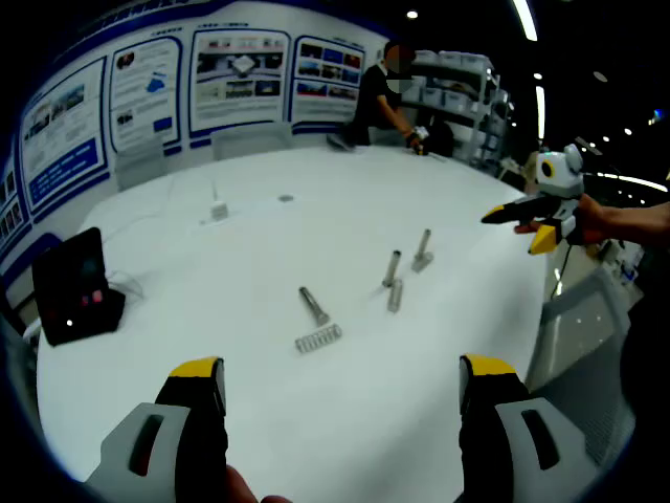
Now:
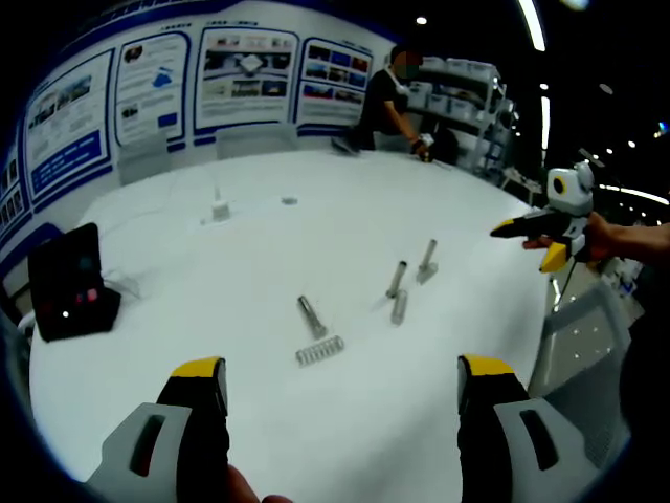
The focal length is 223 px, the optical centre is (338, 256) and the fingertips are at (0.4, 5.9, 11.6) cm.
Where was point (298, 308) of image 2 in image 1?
[300, 298]
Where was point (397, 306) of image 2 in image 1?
[393, 295]
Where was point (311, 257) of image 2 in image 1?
[309, 251]
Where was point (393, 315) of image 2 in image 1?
[389, 304]
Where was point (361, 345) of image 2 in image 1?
[359, 333]
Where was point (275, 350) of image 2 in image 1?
[275, 342]
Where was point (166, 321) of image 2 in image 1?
[169, 319]
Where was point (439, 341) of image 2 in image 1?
[437, 331]
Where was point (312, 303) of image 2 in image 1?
[314, 294]
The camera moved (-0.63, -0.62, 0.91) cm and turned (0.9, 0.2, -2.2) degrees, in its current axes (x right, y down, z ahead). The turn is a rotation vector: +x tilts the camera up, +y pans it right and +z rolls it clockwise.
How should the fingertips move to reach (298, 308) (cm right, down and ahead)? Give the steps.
Match in image 1: (300, 298)
Lens distortion: small
Corrected for the turn = (300, 298) rotated by (-0.9, -0.2, 2.2) degrees = (297, 300)
Parallax in y = 300 − 308 = -8 px, too small to triangulate
Depth ≈ 27.0 cm
Right of the camera ≈ -5.0 cm
Down from the camera ≈ 6.5 cm
Offset = (right, down, depth) − fingertips = (-5.0, 6.5, 27.0) − (0.4, 5.9, 11.6) = (-5.4, 0.6, 15.4) cm
Would the fingertips close on that exact spot? no
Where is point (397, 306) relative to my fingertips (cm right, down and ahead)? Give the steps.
Match in image 1: (393, 295)
Lens distortion: small
Corrected for the turn = (393, 295) rotated by (-0.9, -0.2, 2.2) degrees = (391, 301)
Parallax in x = 391 − 397 = -6 px, too small to triangulate
Depth ≈ 28.1 cm
Right of the camera ≈ 7.7 cm
Down from the camera ≈ 6.5 cm
Offset = (right, down, depth) − fingertips = (7.7, 6.5, 28.1) − (0.4, 5.9, 11.6) = (7.3, 0.6, 16.5) cm
Would the fingertips close on that exact spot? no
